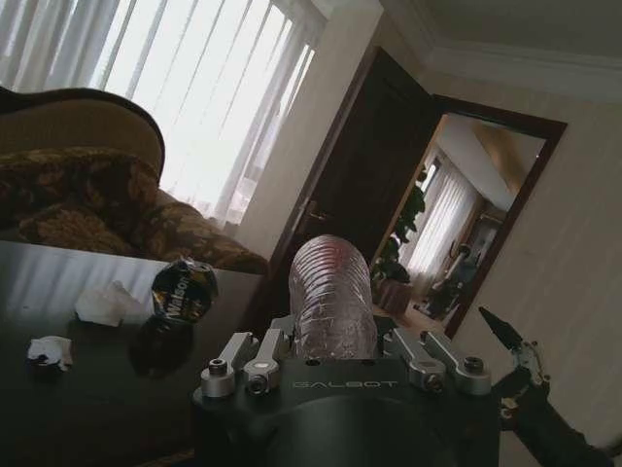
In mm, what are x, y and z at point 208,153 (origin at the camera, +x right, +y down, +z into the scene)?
(-773, -637, 2873)

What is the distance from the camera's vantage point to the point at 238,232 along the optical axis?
2.746 m

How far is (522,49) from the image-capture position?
2.453 meters

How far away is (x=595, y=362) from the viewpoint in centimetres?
195.4

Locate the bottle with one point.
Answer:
(330, 297)

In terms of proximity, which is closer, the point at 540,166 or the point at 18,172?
the point at 18,172

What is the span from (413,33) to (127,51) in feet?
5.989

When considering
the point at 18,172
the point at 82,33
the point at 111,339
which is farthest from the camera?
the point at 82,33

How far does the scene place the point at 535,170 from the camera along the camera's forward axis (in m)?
2.294

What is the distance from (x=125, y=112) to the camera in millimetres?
1776

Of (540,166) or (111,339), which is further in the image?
(540,166)

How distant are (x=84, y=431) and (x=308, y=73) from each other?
2.595 metres

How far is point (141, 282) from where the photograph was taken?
675 mm

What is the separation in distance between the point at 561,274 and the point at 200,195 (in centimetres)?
246.3

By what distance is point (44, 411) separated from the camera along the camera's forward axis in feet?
1.122

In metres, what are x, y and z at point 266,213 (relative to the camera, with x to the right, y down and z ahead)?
(-0.304, -0.168, 2.609)

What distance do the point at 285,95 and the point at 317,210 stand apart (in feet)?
4.235

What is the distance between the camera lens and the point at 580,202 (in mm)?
2125
